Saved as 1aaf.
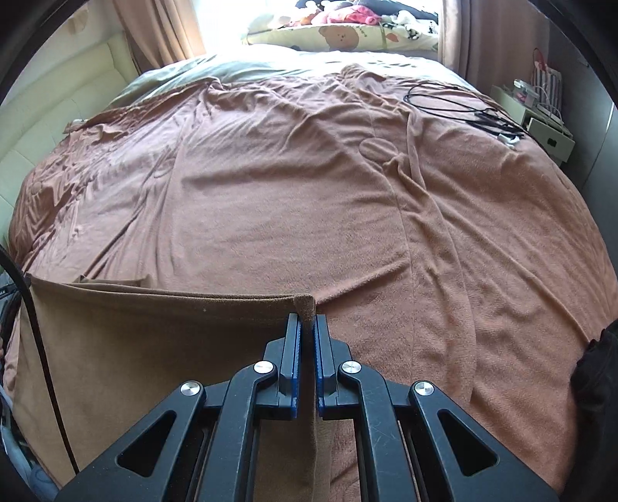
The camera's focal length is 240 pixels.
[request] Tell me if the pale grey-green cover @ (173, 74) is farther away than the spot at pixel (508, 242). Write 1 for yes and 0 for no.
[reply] 1
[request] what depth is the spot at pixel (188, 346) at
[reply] 6.2 in
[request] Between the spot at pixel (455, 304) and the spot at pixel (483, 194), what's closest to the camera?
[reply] the spot at pixel (455, 304)
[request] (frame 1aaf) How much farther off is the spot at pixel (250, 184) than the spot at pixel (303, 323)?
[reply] 6.4 in
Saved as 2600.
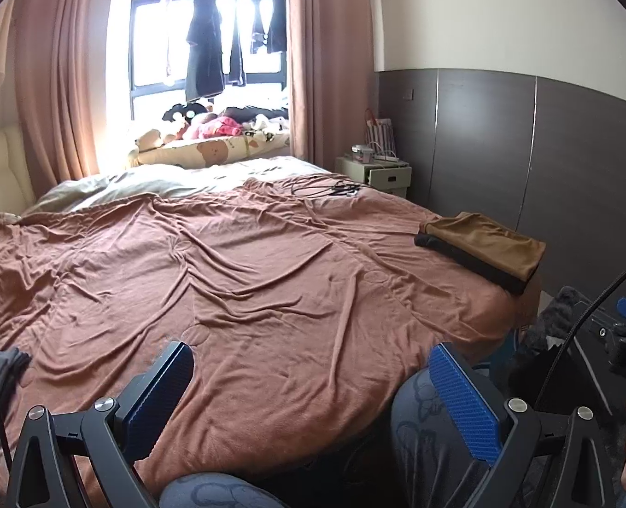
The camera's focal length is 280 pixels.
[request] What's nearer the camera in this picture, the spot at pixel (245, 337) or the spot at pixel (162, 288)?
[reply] the spot at pixel (245, 337)
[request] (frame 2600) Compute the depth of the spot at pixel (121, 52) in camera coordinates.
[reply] 54.4 in
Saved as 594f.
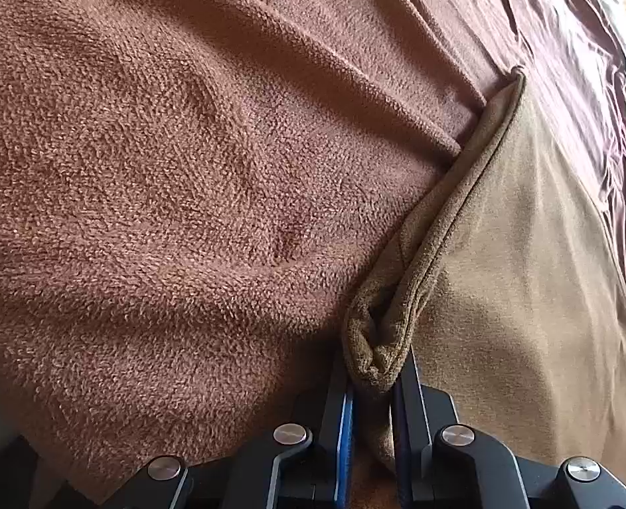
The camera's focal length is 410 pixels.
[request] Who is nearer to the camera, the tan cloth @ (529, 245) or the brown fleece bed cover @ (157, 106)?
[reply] the brown fleece bed cover
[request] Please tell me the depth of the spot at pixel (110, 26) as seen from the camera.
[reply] 3.6 in
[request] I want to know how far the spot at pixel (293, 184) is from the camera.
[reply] 4.9 in
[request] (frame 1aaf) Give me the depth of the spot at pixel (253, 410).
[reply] 2.4 in
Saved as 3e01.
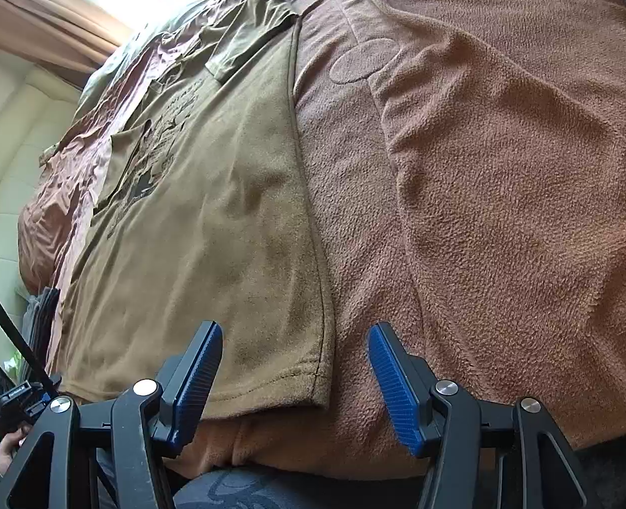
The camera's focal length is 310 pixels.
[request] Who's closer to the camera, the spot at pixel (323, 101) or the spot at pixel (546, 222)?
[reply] the spot at pixel (546, 222)
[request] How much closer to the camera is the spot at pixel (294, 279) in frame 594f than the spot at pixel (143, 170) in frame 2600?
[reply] 44.8 in
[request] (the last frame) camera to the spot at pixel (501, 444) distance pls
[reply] 2.6 in
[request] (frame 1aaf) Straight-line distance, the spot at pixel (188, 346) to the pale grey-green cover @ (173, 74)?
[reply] 40.9 in
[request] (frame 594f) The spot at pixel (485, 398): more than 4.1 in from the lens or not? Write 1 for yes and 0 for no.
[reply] 1
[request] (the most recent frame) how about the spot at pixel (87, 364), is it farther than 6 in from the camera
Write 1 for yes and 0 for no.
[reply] 1
